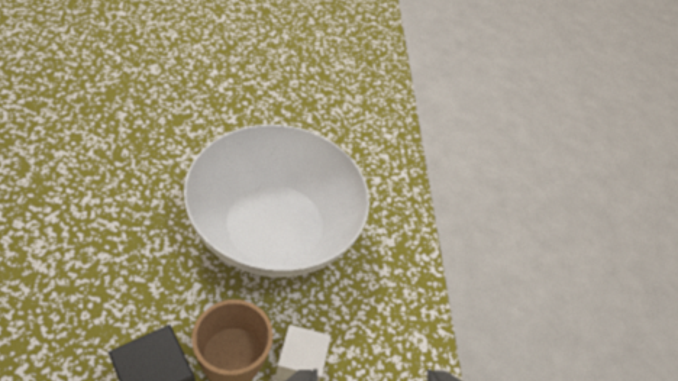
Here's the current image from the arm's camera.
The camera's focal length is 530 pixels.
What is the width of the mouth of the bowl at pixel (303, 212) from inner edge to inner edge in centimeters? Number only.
14.7

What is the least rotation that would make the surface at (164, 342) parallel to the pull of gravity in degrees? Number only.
90

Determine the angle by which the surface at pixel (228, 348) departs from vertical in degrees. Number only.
90

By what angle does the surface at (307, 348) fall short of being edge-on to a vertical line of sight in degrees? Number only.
90

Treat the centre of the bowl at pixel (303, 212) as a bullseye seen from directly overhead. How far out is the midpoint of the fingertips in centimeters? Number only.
21.3

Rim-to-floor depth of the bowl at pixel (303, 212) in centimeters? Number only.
4.7

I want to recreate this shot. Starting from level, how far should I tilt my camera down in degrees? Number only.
50

